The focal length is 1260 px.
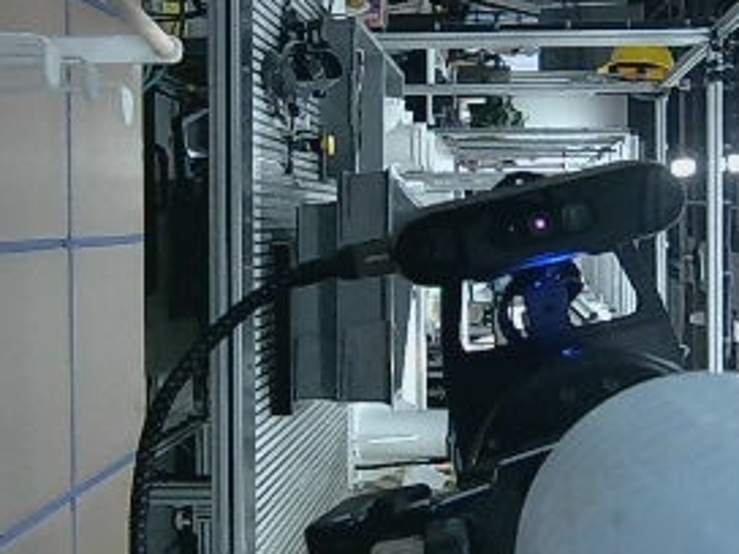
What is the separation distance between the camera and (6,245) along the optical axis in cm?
105.6

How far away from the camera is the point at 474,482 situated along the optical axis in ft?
0.986

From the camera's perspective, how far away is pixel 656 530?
14.0 cm

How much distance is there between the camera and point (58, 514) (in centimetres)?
118.1

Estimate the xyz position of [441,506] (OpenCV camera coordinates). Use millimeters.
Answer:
(16, 50, 277)

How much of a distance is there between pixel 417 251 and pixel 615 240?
0.185 feet

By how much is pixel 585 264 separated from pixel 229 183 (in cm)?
167.8

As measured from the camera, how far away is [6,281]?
3.464ft

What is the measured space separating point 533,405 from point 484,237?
0.056 metres

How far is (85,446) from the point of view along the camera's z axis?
125.7 centimetres

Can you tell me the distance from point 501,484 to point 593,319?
3.57 inches

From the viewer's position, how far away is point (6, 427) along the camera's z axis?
3.475ft

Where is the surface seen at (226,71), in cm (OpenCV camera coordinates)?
(-22.2, -32.1, 197.8)

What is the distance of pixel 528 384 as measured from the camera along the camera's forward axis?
330 millimetres

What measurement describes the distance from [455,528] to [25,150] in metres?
0.905

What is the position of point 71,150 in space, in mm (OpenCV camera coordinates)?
(-281, -120, 1208)

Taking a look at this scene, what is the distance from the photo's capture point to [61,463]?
1.190 m
